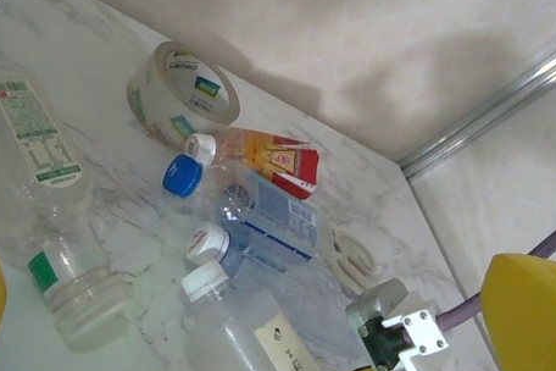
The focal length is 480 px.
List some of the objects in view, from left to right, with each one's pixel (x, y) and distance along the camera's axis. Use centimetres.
clear tape roll: [176, 94]; 41.9 cm
clear plastic bottle: [282, 232]; 39.2 cm
clear plastic bottle: [289, 164]; 45.2 cm
clear plastic bottle: [315, 303]; 44.9 cm

